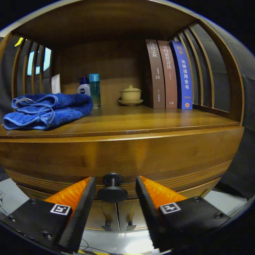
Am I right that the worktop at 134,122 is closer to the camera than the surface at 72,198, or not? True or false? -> False
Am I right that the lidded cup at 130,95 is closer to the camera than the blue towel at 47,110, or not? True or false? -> False
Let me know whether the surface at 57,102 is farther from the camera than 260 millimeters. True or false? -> False
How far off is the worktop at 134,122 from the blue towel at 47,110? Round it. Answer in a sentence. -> The worktop at 134,122 lies at a distance from the blue towel at 47,110 of about 15 centimeters.
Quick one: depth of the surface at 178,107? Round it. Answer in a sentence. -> In this image, the depth of the surface at 178,107 is roughly 33 centimeters.
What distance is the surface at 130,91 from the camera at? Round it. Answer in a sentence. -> Looking through the camera, the surface at 130,91 is about 36 centimeters away.
